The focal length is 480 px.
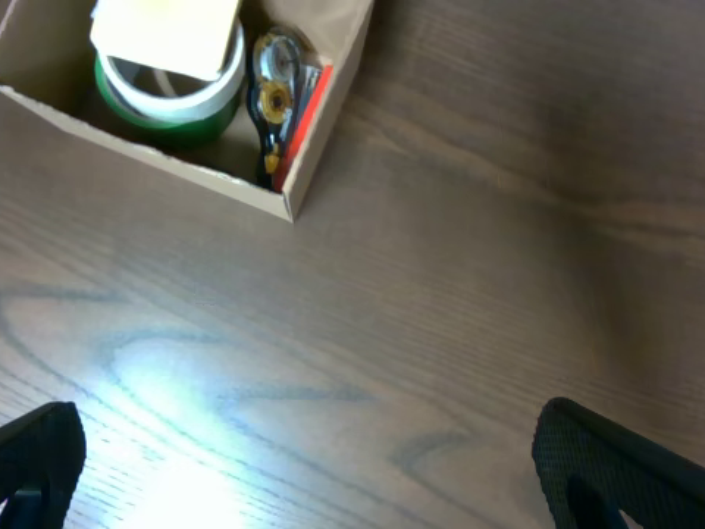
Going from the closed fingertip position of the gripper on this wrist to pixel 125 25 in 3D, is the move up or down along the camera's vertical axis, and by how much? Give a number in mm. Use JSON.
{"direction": "up", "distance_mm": 171}

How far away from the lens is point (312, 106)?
0.338m

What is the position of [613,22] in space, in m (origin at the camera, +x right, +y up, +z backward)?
(0.203, 0.189, -0.391)

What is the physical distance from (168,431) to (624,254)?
1.202 feet

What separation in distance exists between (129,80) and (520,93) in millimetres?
285

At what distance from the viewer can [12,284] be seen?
33.4cm

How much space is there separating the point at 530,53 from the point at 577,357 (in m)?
0.235

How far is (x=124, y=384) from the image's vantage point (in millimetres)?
338

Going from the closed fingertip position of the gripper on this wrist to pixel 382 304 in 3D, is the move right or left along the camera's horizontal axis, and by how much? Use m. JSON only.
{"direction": "right", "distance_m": 0.031}

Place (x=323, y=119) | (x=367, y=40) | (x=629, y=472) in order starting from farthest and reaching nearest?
(x=367, y=40) > (x=323, y=119) > (x=629, y=472)

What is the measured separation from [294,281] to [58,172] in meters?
0.199

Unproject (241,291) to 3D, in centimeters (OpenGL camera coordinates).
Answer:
(-8.3, -2.0, -35.0)

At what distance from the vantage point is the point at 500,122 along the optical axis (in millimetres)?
377

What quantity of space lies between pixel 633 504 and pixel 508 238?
12.38 inches

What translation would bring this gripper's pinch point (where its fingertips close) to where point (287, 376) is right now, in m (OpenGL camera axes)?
(-0.039, -0.048, -0.255)

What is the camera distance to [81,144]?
0.345 meters

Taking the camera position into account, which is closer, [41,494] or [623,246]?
[41,494]

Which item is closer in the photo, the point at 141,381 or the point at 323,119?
the point at 323,119

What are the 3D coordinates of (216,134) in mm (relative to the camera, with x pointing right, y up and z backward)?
(-100, 96, -343)

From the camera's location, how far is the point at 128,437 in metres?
0.336

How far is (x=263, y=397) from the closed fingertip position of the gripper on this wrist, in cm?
26.6

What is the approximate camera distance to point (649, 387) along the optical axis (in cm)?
37.5

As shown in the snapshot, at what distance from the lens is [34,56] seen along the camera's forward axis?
0.277 meters

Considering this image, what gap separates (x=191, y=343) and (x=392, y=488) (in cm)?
18.2

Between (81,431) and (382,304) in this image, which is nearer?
(81,431)

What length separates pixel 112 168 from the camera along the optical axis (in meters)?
0.346

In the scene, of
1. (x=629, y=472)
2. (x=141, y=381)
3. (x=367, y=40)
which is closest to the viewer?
(x=629, y=472)
